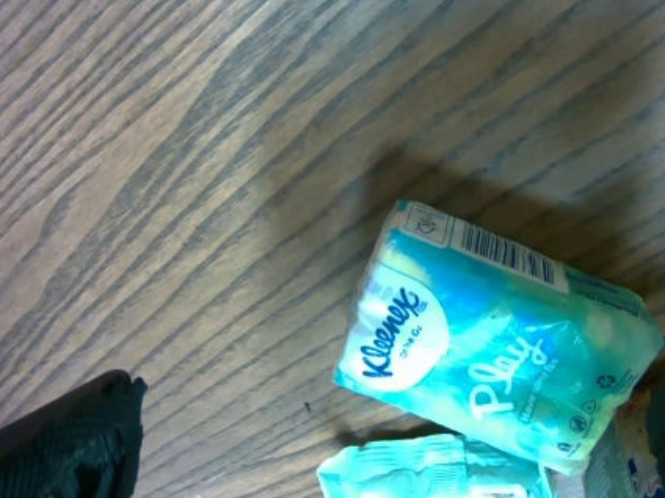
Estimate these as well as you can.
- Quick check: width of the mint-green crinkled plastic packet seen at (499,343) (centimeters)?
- 5.3 cm.
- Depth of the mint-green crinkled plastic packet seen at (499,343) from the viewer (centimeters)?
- 12.7 cm.
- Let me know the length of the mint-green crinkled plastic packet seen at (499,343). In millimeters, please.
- 74 mm.
